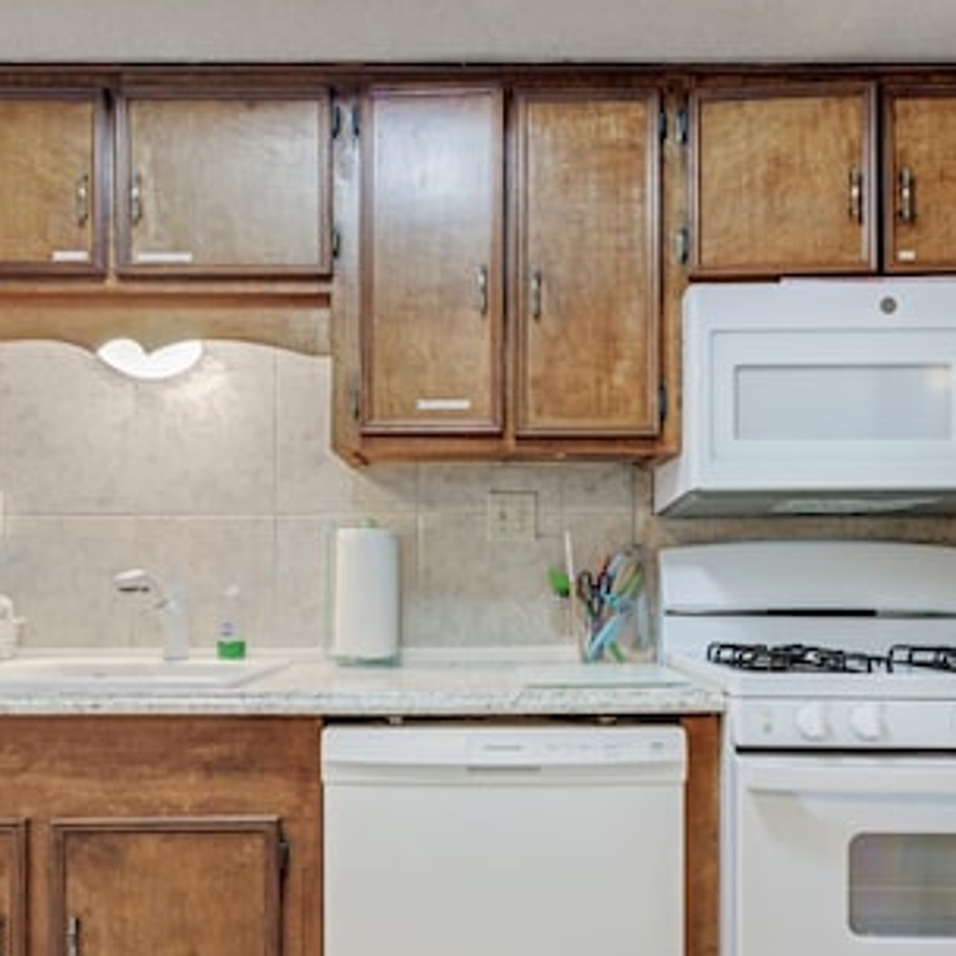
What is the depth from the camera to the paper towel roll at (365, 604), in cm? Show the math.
Opposite edges: (366, 526), (364, 665)
Actual size across the line of sight ≈ 30.5 cm
Size in pixels = √((366 - 364)² + (665 - 526)²) = 139 px
Focal length ≈ 1100 px
Depth = focal length · actual size / size in pixels = 1100 · 30.5 / 139 = 241.4 cm
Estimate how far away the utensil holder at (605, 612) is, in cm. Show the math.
Opposite edges: (612, 552), (612, 663)
Actual size across the line of sight ≈ 25.0 cm
Size in pixels = 663 - 552 = 111 px
Depth = focal length · actual size / size in pixels = 1100 · 25.0 / 111 = 247.7 cm
